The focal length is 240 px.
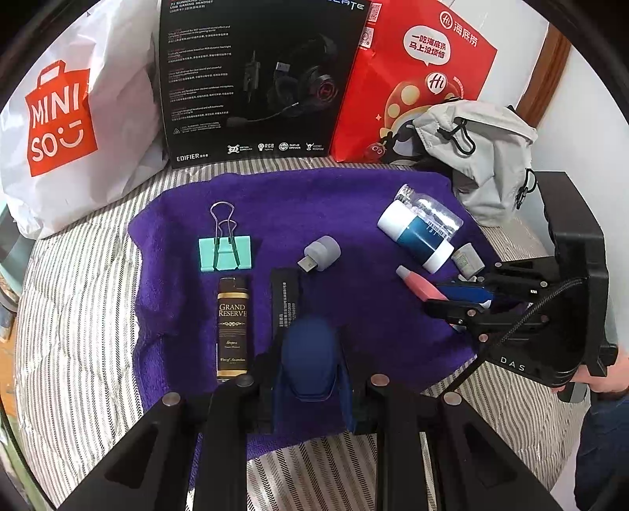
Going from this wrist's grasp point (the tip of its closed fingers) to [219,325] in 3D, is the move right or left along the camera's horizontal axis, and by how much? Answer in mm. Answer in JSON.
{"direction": "left", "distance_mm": 62}

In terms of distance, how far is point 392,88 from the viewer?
212 mm

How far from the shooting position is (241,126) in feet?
0.77

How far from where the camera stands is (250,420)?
0.07m

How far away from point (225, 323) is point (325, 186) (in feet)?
0.53

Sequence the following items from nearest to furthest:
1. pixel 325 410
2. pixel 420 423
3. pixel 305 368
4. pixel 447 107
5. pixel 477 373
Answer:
1. pixel 420 423
2. pixel 305 368
3. pixel 325 410
4. pixel 477 373
5. pixel 447 107

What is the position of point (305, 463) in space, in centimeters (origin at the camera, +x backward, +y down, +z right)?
(-12.5, 12.8, -0.4)

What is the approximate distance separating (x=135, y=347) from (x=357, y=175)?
0.25 metres

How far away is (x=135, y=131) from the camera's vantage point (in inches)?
6.47

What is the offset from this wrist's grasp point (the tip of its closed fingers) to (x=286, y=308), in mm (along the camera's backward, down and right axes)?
(-37, -10, -17)

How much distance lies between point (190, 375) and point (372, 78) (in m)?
0.33

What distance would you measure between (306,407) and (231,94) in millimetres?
295

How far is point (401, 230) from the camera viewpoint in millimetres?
213

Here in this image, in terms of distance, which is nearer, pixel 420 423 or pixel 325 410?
pixel 420 423

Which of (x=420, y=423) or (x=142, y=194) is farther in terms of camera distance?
(x=142, y=194)

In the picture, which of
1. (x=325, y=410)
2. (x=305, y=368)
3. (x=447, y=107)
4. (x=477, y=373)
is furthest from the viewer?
(x=447, y=107)

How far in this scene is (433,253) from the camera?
7.90 inches

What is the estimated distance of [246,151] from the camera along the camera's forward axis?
0.27 meters

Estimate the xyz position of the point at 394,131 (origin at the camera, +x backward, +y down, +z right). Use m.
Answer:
(-0.266, -0.187, 0.110)

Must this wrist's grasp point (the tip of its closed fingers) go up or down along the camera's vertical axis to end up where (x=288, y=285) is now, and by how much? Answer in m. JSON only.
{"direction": "up", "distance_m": 0.025}

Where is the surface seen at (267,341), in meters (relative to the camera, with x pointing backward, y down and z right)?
(-0.163, 0.049, -0.030)

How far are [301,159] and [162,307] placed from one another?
0.26 metres

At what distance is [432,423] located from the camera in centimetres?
6.2

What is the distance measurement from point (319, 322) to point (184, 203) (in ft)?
0.54

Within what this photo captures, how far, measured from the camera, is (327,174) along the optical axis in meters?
0.23

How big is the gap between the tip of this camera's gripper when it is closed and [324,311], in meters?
0.05

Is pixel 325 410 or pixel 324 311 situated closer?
pixel 325 410
